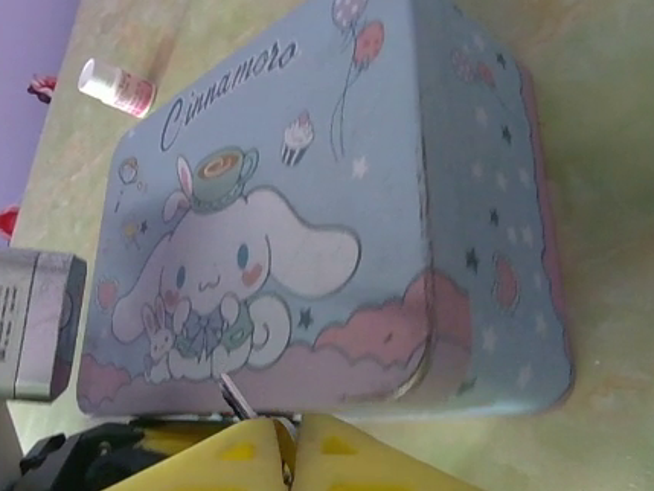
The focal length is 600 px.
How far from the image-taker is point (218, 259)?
0.619 ft

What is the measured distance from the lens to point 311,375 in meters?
0.15

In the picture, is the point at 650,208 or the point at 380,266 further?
the point at 650,208

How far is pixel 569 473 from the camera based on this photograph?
0.17 metres

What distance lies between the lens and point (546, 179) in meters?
0.20

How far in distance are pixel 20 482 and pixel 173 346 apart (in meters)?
0.06

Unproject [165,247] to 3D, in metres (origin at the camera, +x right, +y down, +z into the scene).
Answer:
(-0.059, 0.001, 0.214)

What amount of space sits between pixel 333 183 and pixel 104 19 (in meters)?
0.53

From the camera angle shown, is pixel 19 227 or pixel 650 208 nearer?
pixel 650 208

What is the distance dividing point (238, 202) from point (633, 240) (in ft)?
0.38

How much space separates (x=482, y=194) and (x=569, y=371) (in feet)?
0.20

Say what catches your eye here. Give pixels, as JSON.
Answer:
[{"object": "key", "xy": [229, 392]}]

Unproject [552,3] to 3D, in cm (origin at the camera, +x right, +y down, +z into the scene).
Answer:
(8.1, -8.7, 21.5)

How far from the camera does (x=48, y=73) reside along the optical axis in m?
0.72

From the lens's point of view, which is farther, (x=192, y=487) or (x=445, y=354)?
(x=445, y=354)

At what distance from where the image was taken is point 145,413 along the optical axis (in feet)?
0.66

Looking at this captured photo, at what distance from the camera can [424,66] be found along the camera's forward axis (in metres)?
0.15

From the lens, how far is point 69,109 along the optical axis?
587 millimetres
